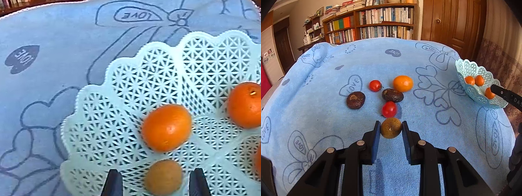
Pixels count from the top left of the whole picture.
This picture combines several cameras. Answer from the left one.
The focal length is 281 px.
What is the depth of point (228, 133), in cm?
23.0
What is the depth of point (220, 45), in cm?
25.8
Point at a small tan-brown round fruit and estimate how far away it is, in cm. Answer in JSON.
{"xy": [163, 177], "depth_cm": 18.7}
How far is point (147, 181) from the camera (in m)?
0.19
